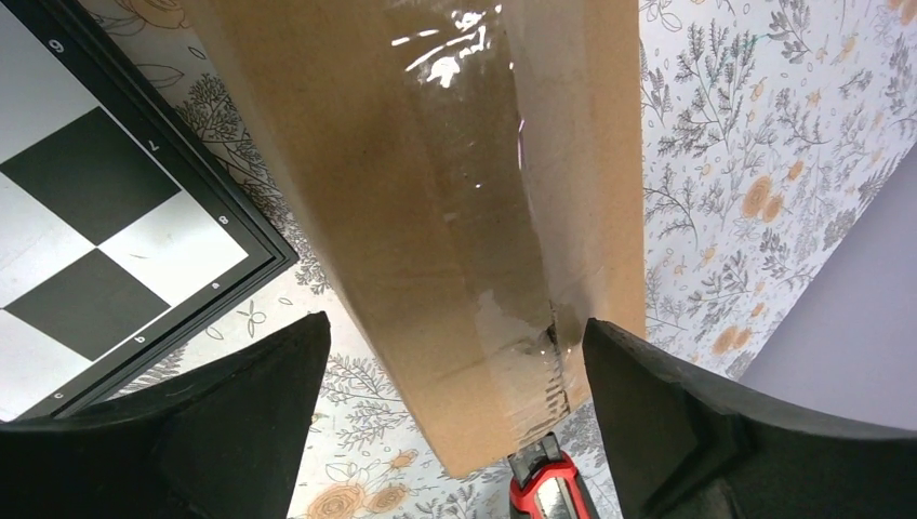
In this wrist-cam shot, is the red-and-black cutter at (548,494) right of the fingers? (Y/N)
Y.
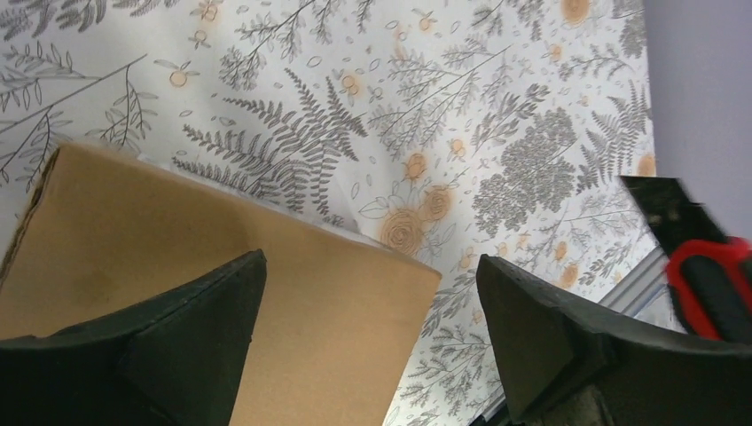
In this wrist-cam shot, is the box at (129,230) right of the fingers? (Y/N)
N.
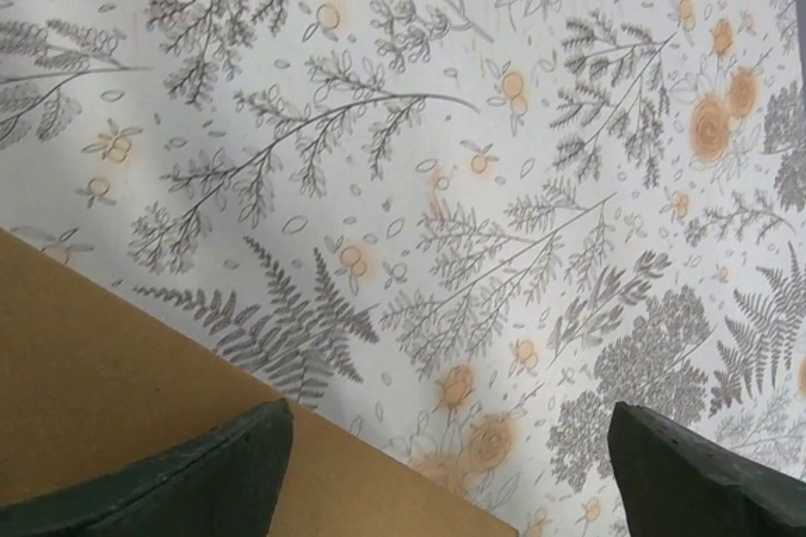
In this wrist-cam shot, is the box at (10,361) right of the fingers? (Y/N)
N.
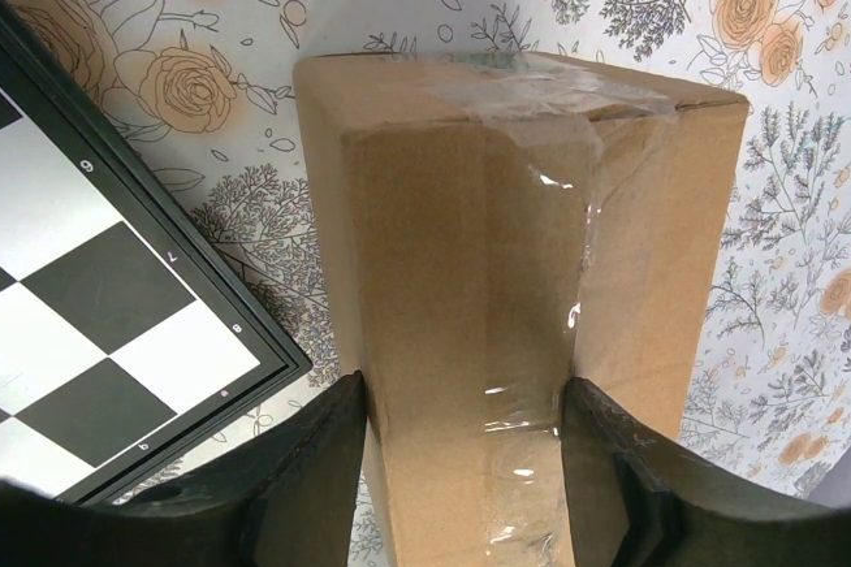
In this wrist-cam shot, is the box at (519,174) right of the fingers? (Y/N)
Y.
